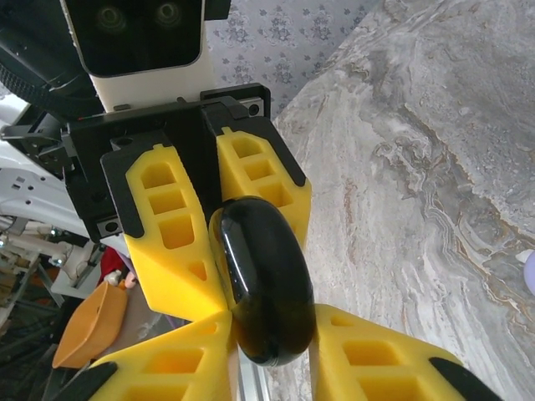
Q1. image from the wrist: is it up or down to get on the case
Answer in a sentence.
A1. Aiming the end effector at the case requires, in the camera image, a move up.

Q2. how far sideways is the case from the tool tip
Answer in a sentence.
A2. The left/right gap between the gripper fingers and the case measures 0.2 centimetres left.

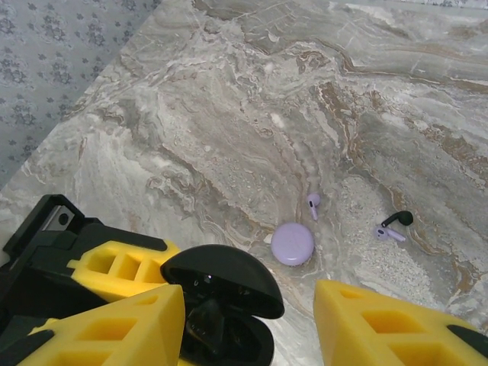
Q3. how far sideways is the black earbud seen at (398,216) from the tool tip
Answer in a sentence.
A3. The left/right gap between the gripper fingers and the black earbud seen at (398,216) measures 16.7 centimetres right.

